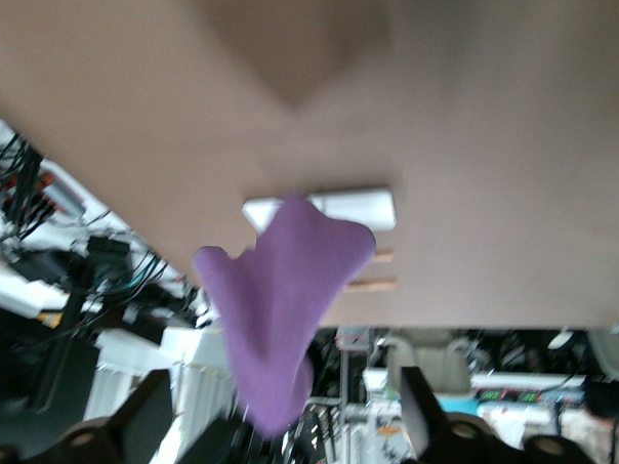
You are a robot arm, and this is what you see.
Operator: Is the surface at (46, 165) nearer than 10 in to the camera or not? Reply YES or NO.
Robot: NO
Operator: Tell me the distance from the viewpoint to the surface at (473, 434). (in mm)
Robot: I'd say 102 mm.
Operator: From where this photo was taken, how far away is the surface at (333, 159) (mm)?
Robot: Looks like 523 mm.
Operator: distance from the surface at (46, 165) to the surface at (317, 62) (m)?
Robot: approx 0.446 m
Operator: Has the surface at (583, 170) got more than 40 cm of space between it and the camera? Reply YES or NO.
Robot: YES
